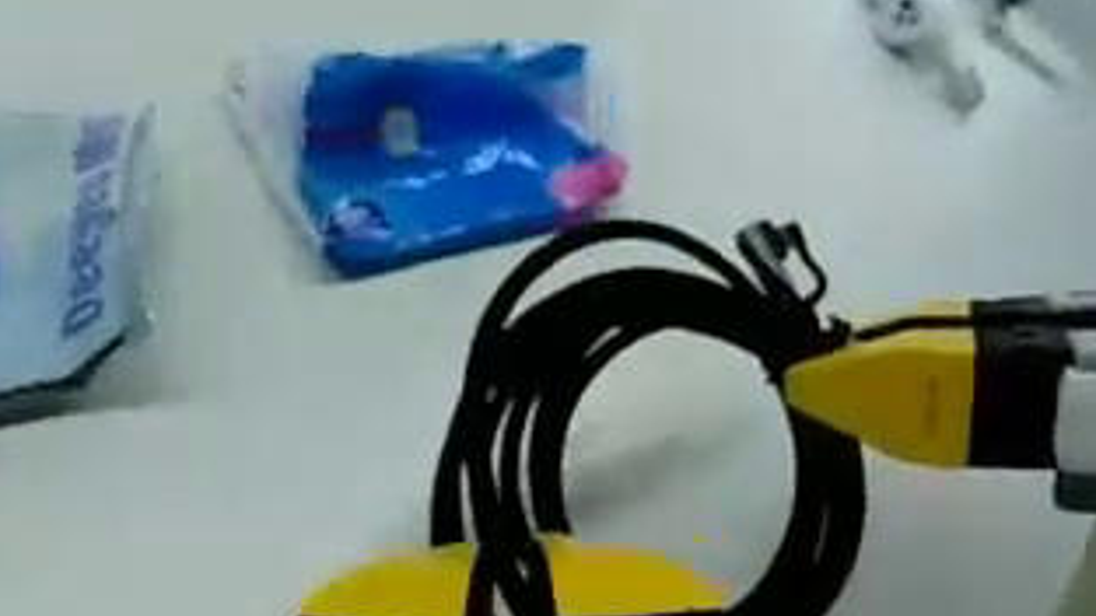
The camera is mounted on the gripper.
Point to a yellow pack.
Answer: Can't see any yellow pack
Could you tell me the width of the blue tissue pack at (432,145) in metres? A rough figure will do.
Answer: 0.08
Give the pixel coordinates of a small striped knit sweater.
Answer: Not found
